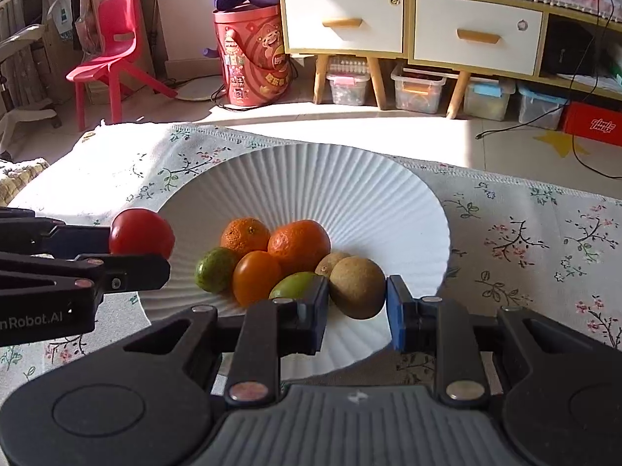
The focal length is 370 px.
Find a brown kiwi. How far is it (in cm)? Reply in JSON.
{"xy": [357, 286], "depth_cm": 13.1}
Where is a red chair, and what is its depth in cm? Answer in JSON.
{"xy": [111, 45], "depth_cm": 117.6}
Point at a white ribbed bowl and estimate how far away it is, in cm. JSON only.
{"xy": [309, 179], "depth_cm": 30.0}
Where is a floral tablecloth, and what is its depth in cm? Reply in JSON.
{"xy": [581, 258], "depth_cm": 26.3}
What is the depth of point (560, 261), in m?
0.262
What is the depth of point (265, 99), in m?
1.226
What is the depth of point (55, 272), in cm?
9.8
